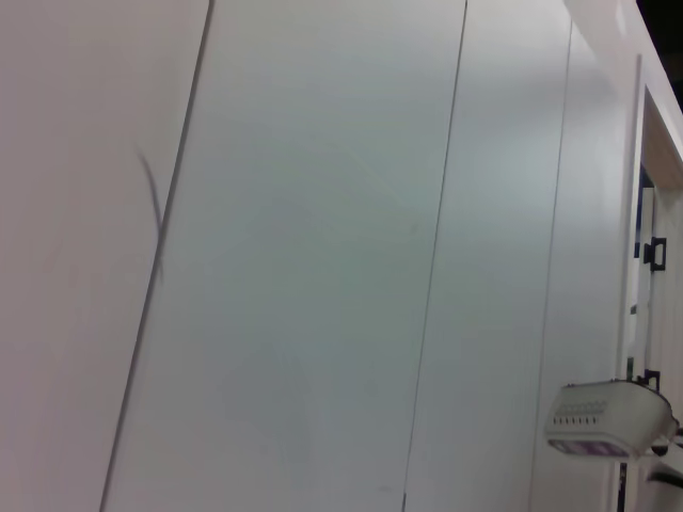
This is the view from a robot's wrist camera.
1. depth from camera for pixel 523,350
Use inches. A rough figure will do. Format: JSON
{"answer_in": 40}
2. depth from camera for pixel 158,222
Use inches. A rough figure will do. Format: JSON
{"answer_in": 18}
3. depth from camera for pixel 403,131
Use inches. A rough figure will do. Format: JSON
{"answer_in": 29}
4. depth from camera for pixel 668,301
Use inches. A rough figure will do. Format: JSON
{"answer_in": 88}
5. depth from camera for pixel 211,90
Use inches. A rough figure will do. Format: JSON
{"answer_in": 20}
6. depth from camera for pixel 156,322
Use inches. A rough figure will do. Format: JSON
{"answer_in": 18}
7. What's the distance to pixel 18,51 from the camera position? Use inches. A rough figure will do. Format: JSON
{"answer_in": 15}
